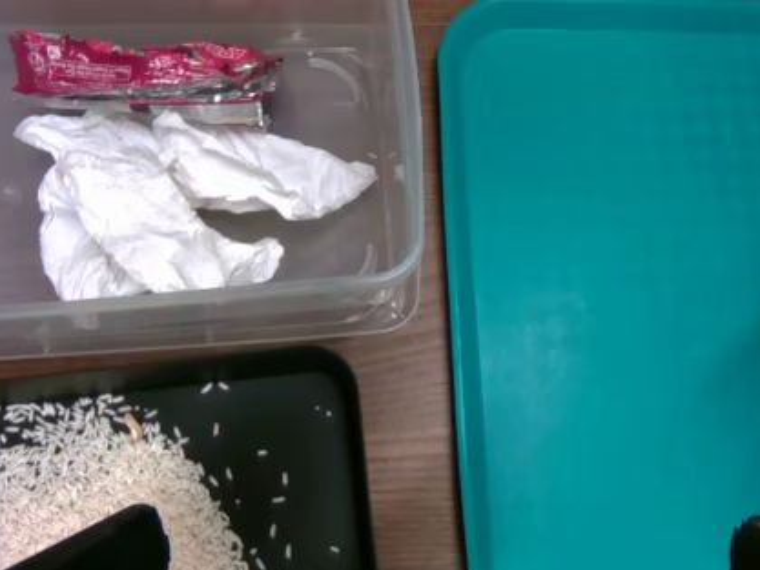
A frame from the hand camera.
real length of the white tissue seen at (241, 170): 3.9 inches
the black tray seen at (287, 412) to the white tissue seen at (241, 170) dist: 5.1 inches
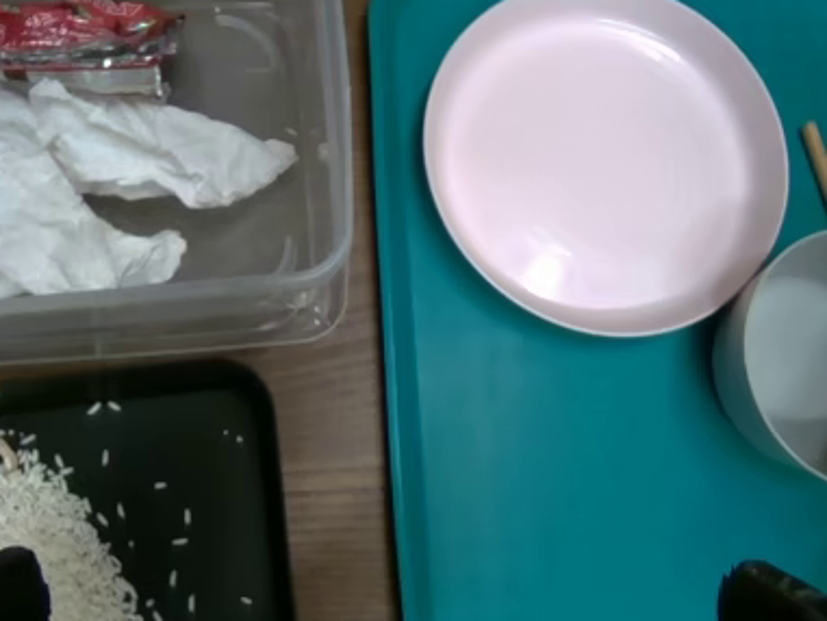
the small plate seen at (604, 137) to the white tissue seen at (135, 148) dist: 9.2 inches
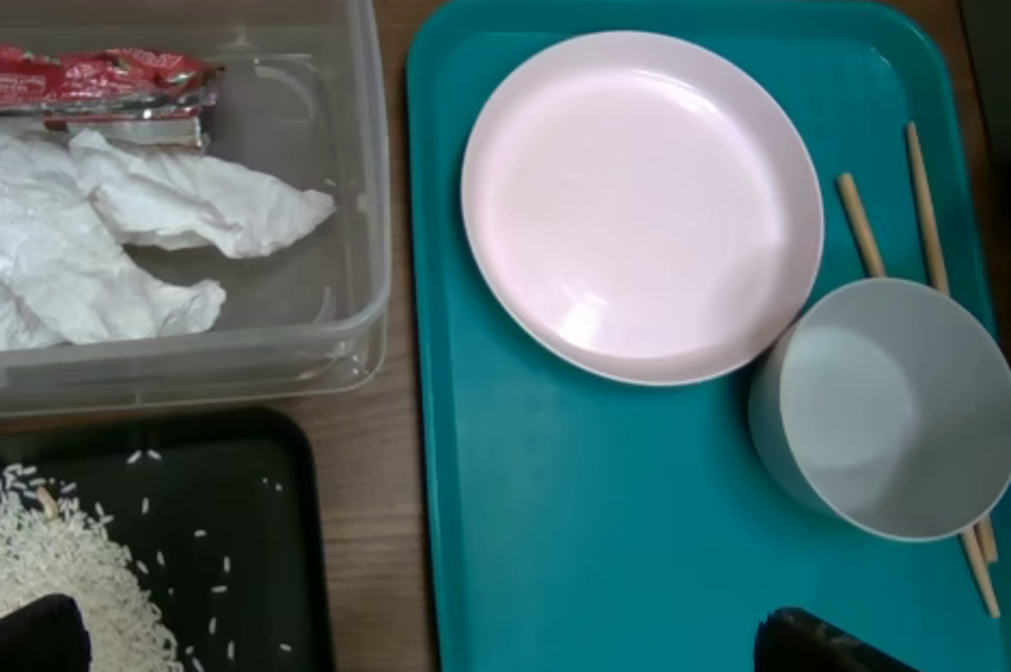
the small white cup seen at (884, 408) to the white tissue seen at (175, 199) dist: 14.3 inches
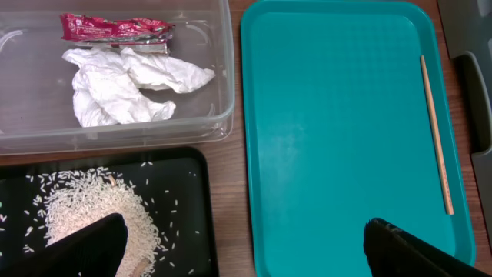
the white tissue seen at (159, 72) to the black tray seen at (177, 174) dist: 5.0 inches
